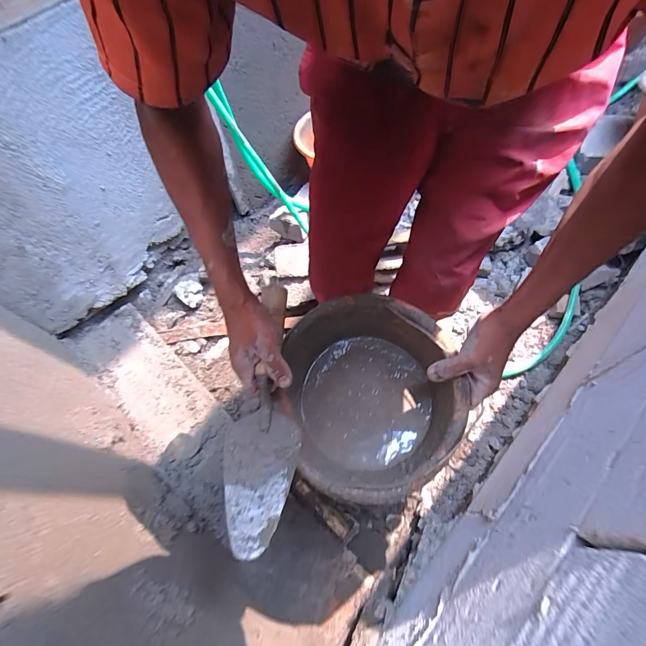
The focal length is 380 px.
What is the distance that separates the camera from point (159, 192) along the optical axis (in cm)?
97.6

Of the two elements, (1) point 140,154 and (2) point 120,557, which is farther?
(1) point 140,154

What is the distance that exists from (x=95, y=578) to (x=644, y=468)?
51.6 cm

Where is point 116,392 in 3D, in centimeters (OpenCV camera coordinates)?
(-52.8, 17.7, 96.6)

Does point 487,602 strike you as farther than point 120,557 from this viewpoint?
No

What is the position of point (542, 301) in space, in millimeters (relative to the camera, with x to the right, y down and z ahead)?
(235, -23, 405)

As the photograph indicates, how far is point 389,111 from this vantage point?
474mm

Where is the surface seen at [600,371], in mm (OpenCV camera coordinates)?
(408, 71, 555)

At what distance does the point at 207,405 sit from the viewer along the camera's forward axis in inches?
36.69

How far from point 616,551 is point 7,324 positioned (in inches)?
43.36

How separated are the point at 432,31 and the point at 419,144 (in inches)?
10.56

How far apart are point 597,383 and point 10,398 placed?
840mm

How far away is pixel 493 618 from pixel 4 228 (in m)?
1.01

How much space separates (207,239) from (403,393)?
0.34 metres

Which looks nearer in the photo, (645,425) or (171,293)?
(645,425)

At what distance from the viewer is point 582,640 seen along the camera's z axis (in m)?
0.23

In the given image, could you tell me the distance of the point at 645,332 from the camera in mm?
495

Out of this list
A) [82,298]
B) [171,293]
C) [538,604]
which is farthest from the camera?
[171,293]

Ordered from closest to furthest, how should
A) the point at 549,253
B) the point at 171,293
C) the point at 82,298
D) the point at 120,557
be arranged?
the point at 549,253, the point at 120,557, the point at 82,298, the point at 171,293

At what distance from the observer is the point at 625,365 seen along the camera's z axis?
1.597ft

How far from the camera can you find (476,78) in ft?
0.86

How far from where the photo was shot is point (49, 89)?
2.240ft

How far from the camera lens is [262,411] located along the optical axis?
0.47 meters
